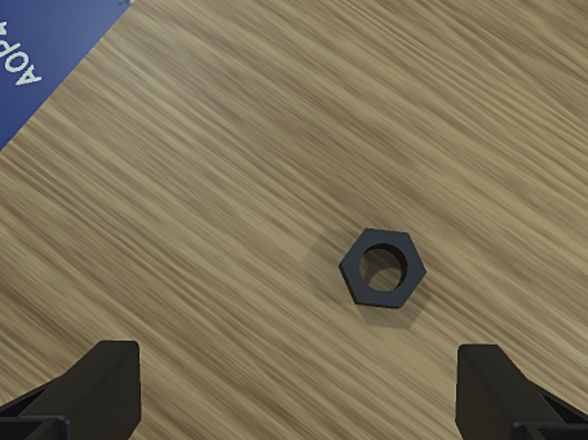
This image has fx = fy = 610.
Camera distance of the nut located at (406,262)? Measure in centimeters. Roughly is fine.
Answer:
26 cm
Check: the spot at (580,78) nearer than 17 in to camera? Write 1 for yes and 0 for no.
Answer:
1
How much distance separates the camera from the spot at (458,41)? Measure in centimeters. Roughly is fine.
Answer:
30 cm
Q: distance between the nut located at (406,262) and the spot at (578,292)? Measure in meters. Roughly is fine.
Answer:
0.08 m
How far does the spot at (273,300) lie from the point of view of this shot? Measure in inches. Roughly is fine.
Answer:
11 in
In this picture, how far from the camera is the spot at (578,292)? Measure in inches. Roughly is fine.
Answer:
11 in
